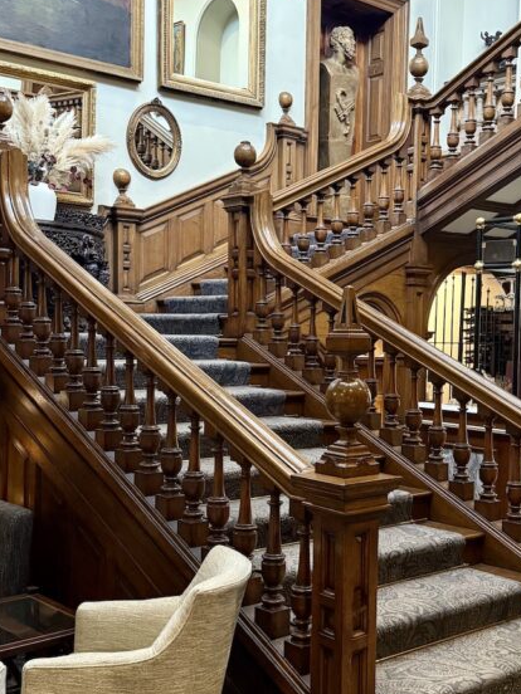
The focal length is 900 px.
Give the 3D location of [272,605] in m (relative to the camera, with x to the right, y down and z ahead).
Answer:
(0.05, 0.96, 3.30)

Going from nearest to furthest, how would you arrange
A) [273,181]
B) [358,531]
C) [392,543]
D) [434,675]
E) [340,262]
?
[358,531], [434,675], [392,543], [340,262], [273,181]

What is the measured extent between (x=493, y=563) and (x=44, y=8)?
19.3 feet

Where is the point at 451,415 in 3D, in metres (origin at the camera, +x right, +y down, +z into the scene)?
(1.30, 0.47, 6.02)

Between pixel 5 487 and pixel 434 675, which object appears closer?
pixel 434 675

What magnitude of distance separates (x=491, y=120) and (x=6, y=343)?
4.05 m

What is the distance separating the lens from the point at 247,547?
11.3 feet

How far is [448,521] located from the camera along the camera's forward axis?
4585mm

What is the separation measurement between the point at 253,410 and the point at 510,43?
3616mm

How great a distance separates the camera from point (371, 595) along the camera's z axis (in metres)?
2.93

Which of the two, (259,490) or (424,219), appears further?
(424,219)

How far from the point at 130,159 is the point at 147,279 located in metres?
1.37

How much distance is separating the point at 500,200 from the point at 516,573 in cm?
387

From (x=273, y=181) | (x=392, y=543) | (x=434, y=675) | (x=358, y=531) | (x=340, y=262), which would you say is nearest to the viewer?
(x=358, y=531)

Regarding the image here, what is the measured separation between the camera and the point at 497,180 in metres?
6.63

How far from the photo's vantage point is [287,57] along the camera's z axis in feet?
31.3

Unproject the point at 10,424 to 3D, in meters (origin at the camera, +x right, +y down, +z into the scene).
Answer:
(-1.30, 0.40, 4.75)

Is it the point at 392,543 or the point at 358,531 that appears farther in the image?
the point at 392,543

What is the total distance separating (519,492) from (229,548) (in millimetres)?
1859

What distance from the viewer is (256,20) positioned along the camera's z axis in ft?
29.9

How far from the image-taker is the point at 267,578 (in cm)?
333

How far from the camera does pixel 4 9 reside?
7.44 meters

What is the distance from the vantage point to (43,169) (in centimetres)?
574
